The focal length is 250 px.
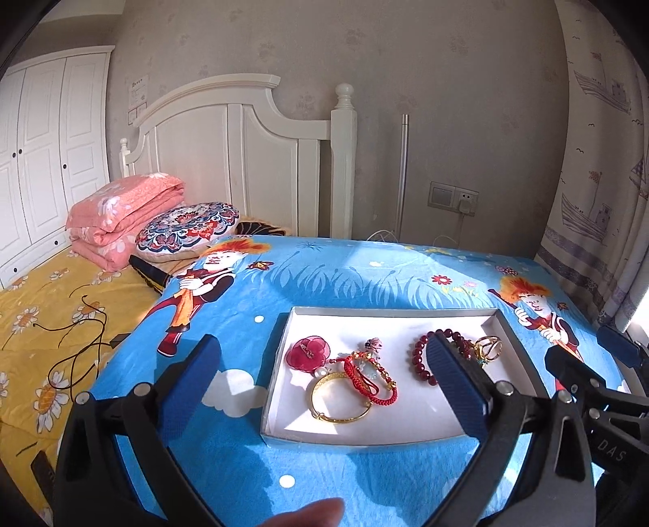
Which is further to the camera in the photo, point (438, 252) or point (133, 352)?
point (438, 252)

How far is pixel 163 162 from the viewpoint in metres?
1.048

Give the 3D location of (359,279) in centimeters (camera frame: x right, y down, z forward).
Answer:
(6.0, 2.1, 42.0)

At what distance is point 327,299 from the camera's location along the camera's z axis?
36.9 cm

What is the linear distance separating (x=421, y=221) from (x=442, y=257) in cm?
37.2

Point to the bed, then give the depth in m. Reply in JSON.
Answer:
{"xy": [324, 275], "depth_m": 0.426}

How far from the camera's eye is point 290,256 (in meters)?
0.473

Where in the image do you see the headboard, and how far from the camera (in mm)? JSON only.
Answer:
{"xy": [226, 146], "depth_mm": 892}

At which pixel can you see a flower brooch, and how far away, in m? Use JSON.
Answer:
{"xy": [308, 352], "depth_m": 0.252}

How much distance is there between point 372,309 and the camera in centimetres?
30.2

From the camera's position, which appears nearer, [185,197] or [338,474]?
[338,474]

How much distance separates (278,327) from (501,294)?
393 mm

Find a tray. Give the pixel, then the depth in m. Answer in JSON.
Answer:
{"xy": [283, 349], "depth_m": 0.256}

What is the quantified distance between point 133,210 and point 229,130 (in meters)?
0.515

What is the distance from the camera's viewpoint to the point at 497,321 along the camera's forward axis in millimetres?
286

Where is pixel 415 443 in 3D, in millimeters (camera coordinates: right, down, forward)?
(73, 142, 154)

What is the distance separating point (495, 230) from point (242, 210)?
39.22 inches

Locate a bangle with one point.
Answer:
(340,399)

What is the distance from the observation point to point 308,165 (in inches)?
32.43

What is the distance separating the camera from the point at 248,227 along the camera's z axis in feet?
2.840

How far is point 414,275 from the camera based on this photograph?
0.431 metres

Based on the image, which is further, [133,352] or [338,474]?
[133,352]
